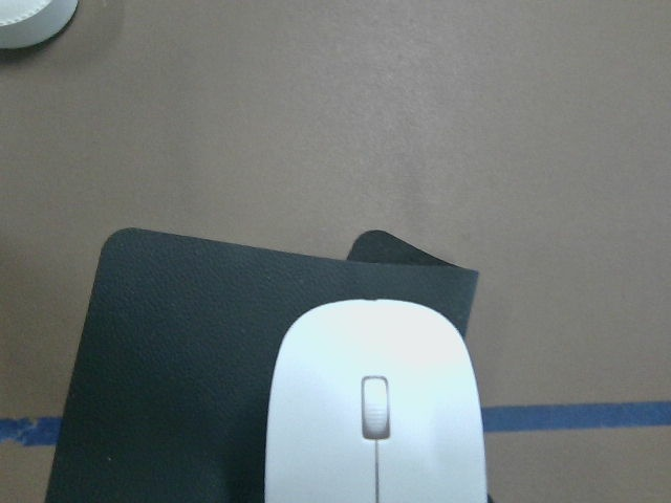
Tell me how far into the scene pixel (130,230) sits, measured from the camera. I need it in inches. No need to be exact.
From where the picture was taken, pixel (130,230) is about 7 inches away.
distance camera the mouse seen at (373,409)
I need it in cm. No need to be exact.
The distance between the lens and the mouse seen at (373,409) is 13 centimetres.
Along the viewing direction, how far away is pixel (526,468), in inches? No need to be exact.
The distance from the camera to pixel (526,468) is 7 inches.
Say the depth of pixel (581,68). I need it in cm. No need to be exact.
From the viewpoint of this photo, pixel (581,68) is 23 centimetres away.
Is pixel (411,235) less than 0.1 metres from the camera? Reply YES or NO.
NO
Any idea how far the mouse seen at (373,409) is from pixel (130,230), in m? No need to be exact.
The vector from the mouse seen at (373,409) to pixel (130,230) has a length of 0.12 metres.
